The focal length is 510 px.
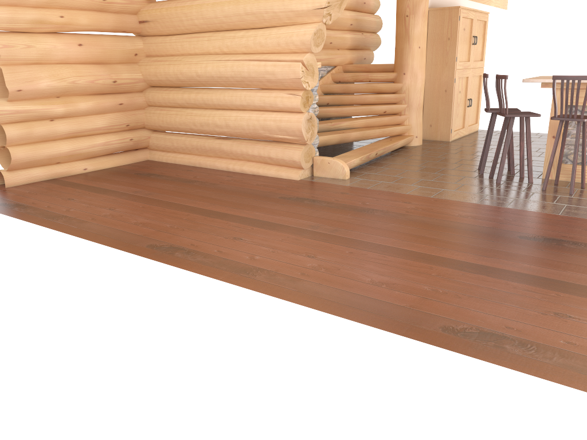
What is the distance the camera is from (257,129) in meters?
7.02

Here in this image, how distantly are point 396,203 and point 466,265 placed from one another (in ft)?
6.00

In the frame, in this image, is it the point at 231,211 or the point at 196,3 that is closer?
the point at 231,211

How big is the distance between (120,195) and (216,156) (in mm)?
1867

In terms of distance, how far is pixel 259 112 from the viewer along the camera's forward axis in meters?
7.03

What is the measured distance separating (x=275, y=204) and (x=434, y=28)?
18.7 ft

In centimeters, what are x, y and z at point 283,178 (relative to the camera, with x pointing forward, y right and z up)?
(695, -14, 57)

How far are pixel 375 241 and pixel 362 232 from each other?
0.83ft

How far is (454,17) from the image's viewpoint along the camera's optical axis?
9.12 meters

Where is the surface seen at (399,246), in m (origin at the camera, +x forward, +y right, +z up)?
(4.35, 0.91, -0.22)

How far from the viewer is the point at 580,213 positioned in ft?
16.8

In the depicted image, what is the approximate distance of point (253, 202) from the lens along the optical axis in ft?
19.0

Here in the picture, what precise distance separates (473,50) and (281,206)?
257 inches

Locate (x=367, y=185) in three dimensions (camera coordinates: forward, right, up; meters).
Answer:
(6.44, 0.94, 0.43)

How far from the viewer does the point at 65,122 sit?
23.8 ft

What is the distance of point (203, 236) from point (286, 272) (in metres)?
1.18

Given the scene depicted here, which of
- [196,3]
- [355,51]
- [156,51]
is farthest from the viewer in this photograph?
[355,51]

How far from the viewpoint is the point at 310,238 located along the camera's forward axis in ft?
15.1

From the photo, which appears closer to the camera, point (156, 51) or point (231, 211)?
point (231, 211)

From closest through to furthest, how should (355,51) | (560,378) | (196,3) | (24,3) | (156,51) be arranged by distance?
(560,378) → (24,3) → (196,3) → (156,51) → (355,51)

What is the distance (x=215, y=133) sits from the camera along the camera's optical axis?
7577 millimetres

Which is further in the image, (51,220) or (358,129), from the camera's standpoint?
(358,129)

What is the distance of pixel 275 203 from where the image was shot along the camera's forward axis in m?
5.73
